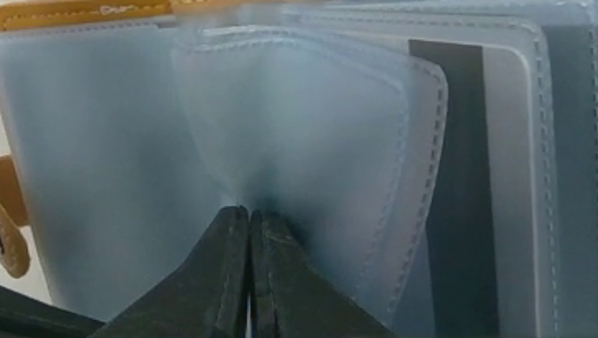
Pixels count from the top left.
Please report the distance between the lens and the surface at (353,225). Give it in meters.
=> The depth is 0.133 meters.
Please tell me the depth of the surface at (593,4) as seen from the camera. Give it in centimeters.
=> About 10.1 centimeters from the camera.
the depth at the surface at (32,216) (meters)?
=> Looks like 0.182 meters.
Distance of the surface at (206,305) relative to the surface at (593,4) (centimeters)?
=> I get 6.7 centimeters.
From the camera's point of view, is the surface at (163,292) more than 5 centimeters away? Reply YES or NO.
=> YES
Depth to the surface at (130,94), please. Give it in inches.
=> Its depth is about 6.1 inches.
